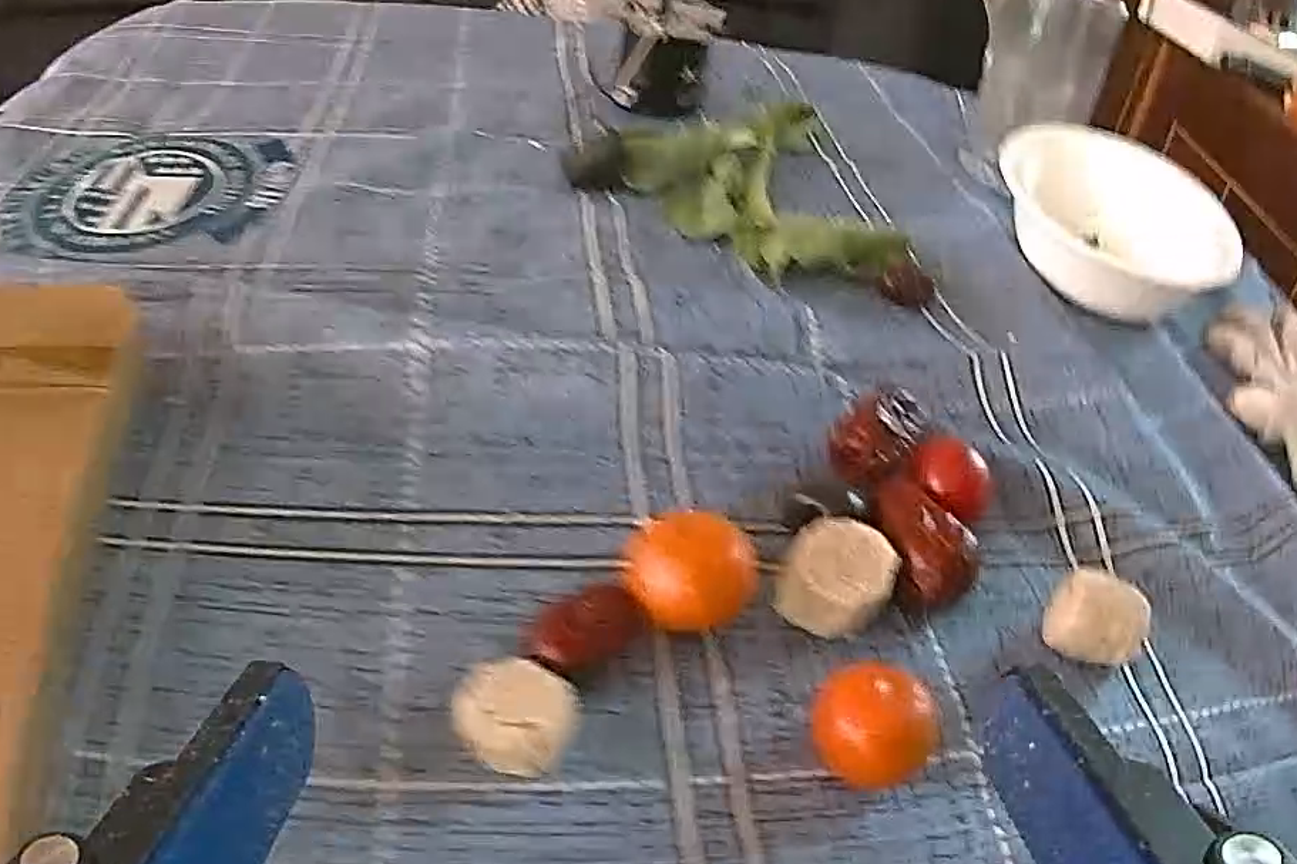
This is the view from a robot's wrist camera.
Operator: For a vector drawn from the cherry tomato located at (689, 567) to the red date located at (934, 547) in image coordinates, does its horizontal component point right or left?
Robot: right
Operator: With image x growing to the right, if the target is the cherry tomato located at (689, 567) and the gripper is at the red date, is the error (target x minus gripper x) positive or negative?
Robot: negative
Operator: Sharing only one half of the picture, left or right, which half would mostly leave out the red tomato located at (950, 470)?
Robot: left
